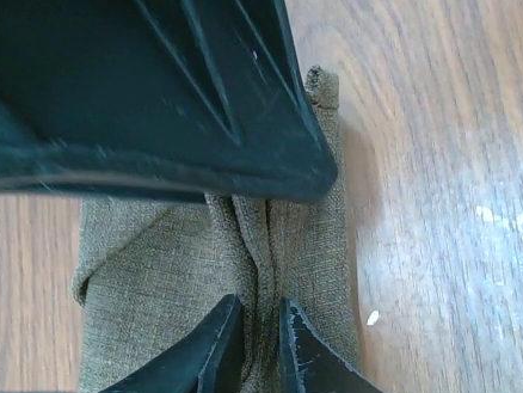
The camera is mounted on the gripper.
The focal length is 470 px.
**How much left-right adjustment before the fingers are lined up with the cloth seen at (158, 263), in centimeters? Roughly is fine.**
Roughly 4 cm left.

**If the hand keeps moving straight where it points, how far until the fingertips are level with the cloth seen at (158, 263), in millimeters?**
27 mm.

